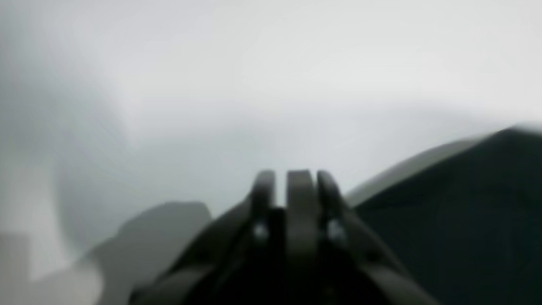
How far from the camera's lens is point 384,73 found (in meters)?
0.202

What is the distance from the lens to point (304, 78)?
0.645 ft

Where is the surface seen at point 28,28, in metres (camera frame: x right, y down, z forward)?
(-0.104, -0.053, 0.184)

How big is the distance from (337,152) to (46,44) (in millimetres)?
138

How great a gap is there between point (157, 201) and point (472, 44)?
0.177 meters

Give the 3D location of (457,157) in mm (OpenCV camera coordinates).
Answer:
(90, 3, 190)

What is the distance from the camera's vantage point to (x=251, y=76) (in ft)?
0.635

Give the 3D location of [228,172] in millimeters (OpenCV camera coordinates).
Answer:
(-19, 10, 187)

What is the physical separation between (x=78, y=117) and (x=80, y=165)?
0.021 metres

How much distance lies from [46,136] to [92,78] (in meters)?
0.032

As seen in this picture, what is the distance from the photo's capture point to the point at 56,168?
0.178 meters

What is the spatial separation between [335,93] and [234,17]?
0.059 meters

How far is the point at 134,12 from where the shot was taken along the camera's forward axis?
0.627ft

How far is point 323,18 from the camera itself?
0.202 m

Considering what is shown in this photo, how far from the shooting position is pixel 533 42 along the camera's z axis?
21.2 cm

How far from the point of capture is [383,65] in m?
0.202

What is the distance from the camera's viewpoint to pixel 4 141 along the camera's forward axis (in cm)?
17.6
